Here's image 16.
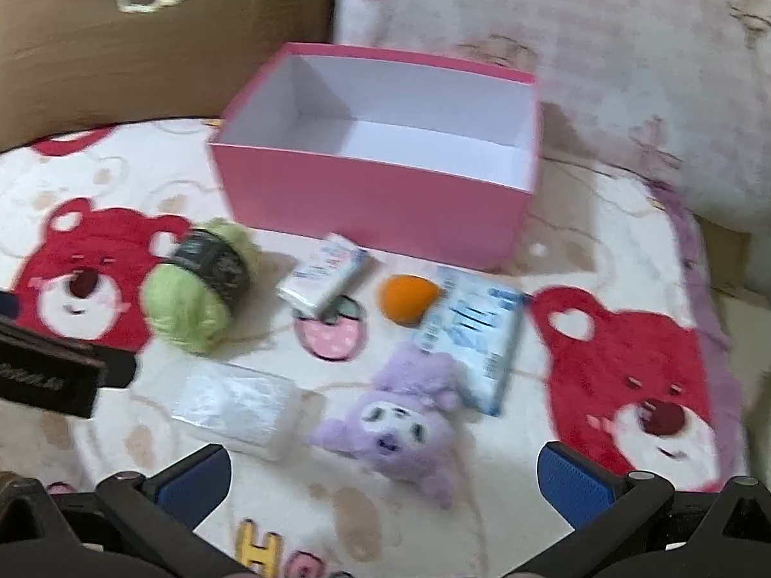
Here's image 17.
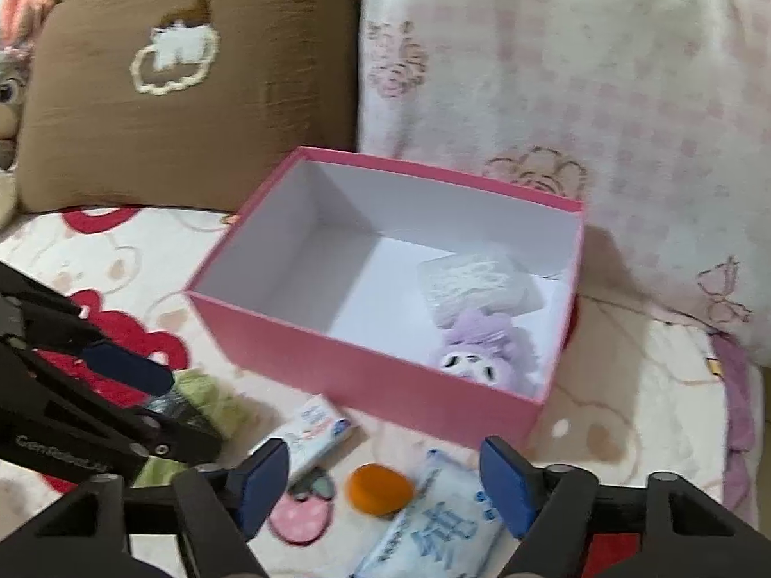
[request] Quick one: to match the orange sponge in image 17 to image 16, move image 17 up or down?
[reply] up
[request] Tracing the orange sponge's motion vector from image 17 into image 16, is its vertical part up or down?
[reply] up
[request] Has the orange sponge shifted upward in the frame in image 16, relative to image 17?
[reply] yes
